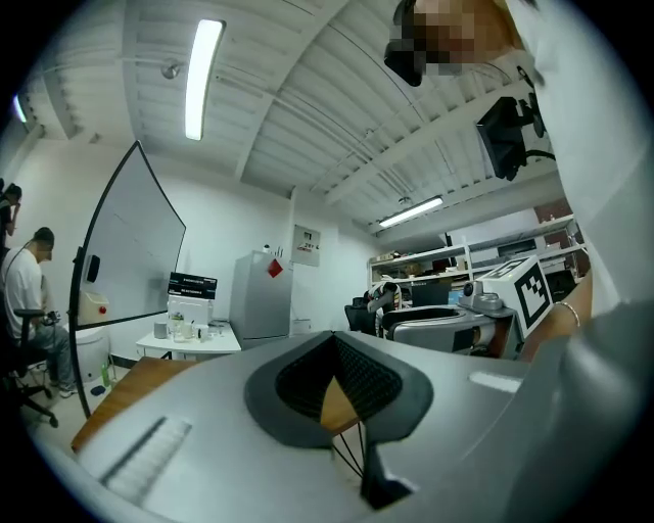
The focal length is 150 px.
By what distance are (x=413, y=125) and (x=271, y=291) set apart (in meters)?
2.515

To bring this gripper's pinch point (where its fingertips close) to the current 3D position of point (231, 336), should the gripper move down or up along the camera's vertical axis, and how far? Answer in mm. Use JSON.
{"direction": "down", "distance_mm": 539}

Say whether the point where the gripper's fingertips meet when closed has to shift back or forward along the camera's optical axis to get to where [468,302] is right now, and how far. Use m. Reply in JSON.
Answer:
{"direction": "forward", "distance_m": 0.054}

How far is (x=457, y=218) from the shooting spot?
2606mm

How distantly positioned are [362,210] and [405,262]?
1416mm

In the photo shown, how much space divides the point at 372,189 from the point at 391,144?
92.7 centimetres

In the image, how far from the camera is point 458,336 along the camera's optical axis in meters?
0.107

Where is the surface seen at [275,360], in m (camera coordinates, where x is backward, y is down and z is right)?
(-0.069, 0.054, -0.028)

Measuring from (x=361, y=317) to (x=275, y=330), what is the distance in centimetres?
124.5

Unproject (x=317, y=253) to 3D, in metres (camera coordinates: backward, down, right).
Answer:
(-2.455, -0.046, -0.186)

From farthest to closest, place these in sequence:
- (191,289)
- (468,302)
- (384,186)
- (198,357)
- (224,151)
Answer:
(384,186) > (224,151) > (198,357) > (191,289) > (468,302)

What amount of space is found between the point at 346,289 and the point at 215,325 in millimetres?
2267

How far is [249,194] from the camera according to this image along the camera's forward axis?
2143 millimetres

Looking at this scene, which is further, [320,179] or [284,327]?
[320,179]

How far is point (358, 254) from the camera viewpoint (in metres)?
3.388

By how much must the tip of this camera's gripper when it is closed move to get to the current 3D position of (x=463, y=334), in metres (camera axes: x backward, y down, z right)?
(0.005, 0.018, 0.115)

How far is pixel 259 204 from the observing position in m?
2.210

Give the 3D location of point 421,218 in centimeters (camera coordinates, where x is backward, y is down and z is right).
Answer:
(-325.4, -91.1, 217.9)

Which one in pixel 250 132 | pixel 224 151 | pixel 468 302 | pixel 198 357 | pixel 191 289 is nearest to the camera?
pixel 468 302

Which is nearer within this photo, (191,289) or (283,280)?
(191,289)

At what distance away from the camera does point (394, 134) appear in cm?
153.9

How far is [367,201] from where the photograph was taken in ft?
9.606

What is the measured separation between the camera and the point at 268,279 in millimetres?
1499

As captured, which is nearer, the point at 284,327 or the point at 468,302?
the point at 468,302

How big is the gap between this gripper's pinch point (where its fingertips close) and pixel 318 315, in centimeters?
228.7

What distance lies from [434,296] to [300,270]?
6.676ft

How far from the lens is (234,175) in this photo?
2.028 metres
